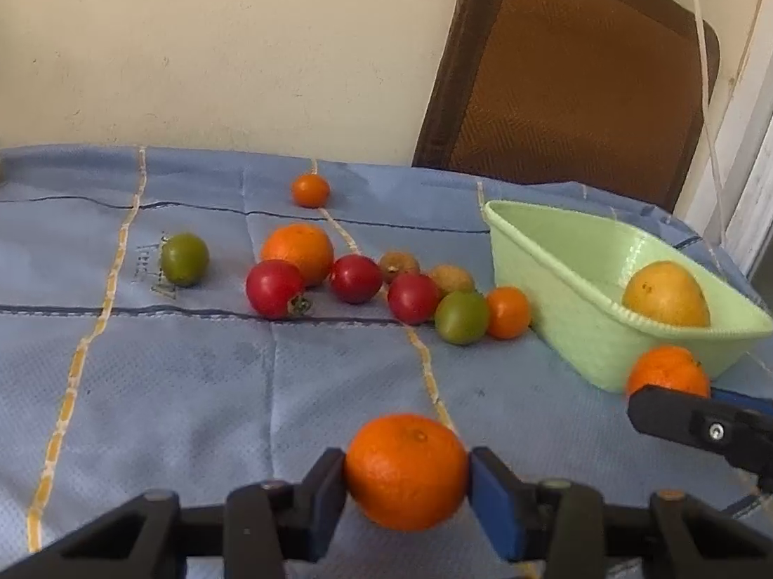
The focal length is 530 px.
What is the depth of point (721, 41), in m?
0.529
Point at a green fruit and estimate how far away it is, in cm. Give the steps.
Pixel: (462, 314)
Opposite edges: (434, 318), (489, 318)
Span in the image = 489 - 434 = 55 px
Physical span ≈ 2.9 cm
Distance from the camera = focal length * physical span / span in the image = 530 * 2.9 / 55 = 27.9 cm
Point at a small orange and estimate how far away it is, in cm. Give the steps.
Pixel: (407, 465)
Opposite edges: (345, 471), (467, 471)
Span in the image = 467 - 345 = 122 px
Physical span ≈ 3.4 cm
Distance from the camera = focal length * physical span / span in the image = 530 * 3.4 / 122 = 14.8 cm
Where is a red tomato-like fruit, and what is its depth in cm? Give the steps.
Pixel: (274, 285)
Opposite edges: (268, 260), (283, 318)
Span in the image = sqrt((283 - 268)^2 + (318 - 260)^2) = 60 px
Physical span ≈ 3.0 cm
Distance from the camera = focal length * physical span / span in the image = 530 * 3.0 / 60 = 26.5 cm
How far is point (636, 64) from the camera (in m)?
0.494
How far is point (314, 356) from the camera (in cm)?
23.9
